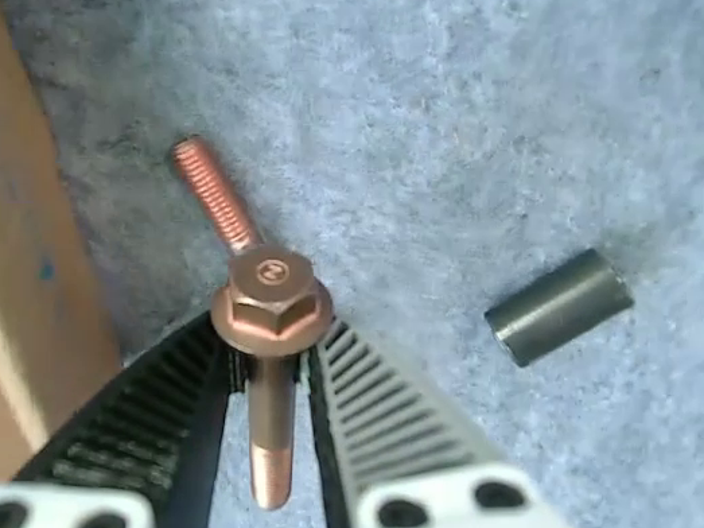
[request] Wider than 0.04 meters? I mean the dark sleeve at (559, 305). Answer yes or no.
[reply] no
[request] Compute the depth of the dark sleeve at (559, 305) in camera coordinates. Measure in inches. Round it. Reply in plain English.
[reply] The depth of the dark sleeve at (559, 305) is 6 inches.
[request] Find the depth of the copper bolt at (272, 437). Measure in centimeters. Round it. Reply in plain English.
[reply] From the lens, the copper bolt at (272, 437) is about 13 centimeters away.
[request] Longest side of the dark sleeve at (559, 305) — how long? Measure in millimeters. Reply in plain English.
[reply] Based on the photo, the length of the dark sleeve at (559, 305) is estimated at 34 millimeters.
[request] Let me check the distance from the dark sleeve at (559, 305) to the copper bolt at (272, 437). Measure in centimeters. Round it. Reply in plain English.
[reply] The copper bolt at (272, 437) lies at a distance from the dark sleeve at (559, 305) of about 8 centimeters.
